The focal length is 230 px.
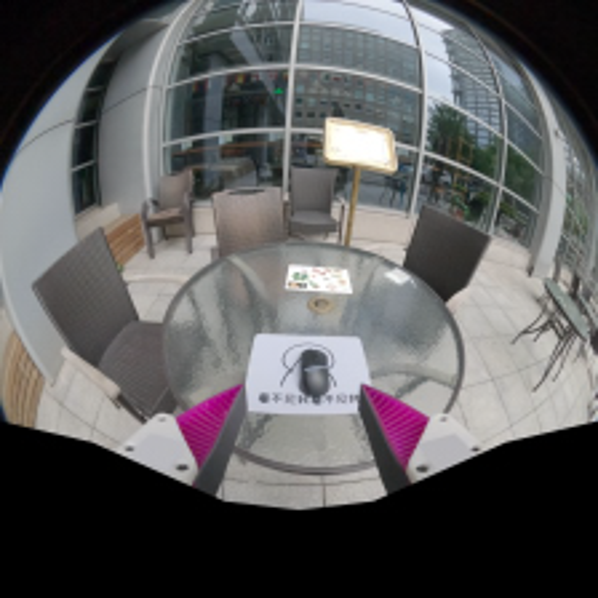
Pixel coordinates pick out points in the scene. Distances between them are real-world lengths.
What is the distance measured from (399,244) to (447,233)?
203.9cm

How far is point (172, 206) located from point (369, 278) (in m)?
2.978

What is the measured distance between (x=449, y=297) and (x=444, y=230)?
41.3cm

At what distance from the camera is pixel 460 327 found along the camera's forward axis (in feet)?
5.712

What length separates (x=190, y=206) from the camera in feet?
7.957

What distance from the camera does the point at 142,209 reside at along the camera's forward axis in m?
2.189

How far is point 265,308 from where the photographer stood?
66.2 cm

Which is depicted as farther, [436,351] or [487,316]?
[487,316]

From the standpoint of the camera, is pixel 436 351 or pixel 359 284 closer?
pixel 436 351

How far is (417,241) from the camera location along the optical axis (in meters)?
1.351

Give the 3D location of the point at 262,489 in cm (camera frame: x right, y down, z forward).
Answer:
(-17.1, 89.5, 79.6)

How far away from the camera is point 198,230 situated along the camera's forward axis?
3.083 m

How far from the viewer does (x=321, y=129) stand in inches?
92.36

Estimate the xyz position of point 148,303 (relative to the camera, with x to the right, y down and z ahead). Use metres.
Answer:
(-1.383, 0.043, 1.813)

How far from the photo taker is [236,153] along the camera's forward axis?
2619 mm

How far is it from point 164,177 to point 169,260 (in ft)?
4.050

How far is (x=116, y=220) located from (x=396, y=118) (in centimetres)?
412.2

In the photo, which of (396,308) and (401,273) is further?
(401,273)

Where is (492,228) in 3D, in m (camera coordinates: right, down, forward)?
(3.415, -1.238, 2.881)

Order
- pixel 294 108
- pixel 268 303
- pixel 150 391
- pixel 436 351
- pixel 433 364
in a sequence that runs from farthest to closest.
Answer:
1. pixel 294 108
2. pixel 150 391
3. pixel 268 303
4. pixel 436 351
5. pixel 433 364

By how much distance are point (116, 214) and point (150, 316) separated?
2169mm

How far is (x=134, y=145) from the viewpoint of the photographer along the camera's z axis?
6.422 feet

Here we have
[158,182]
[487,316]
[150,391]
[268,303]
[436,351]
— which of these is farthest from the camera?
[158,182]
